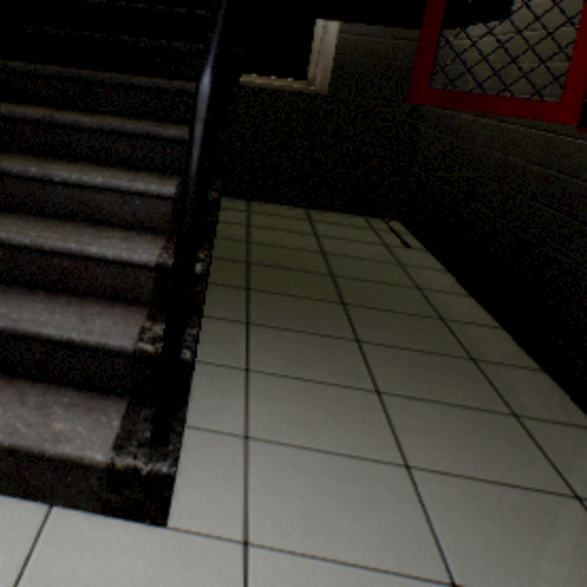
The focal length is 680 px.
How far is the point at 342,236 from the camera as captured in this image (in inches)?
208

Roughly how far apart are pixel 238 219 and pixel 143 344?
11.2 ft

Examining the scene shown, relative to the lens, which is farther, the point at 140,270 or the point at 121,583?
the point at 140,270

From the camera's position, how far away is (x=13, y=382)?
6.27ft

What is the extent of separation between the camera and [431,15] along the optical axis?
2756 mm

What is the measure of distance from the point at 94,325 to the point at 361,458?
945mm

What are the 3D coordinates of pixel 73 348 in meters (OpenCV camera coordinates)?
(-0.65, 0.16, 1.93)

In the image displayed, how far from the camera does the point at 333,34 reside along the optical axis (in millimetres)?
5620

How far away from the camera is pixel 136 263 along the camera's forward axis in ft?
7.00

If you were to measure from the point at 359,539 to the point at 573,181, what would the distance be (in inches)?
80.1

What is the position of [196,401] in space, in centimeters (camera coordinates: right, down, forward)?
(-36, 37, 242)

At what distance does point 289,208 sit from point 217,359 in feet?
11.0

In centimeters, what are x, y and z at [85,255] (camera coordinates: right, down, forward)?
(-68, -12, 211)

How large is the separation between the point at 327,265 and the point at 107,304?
2.39 meters

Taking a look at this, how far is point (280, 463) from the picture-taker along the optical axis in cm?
218

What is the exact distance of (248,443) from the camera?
224 centimetres

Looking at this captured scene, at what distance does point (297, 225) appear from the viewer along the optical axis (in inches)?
211

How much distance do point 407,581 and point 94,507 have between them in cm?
78

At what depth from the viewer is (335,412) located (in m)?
2.57
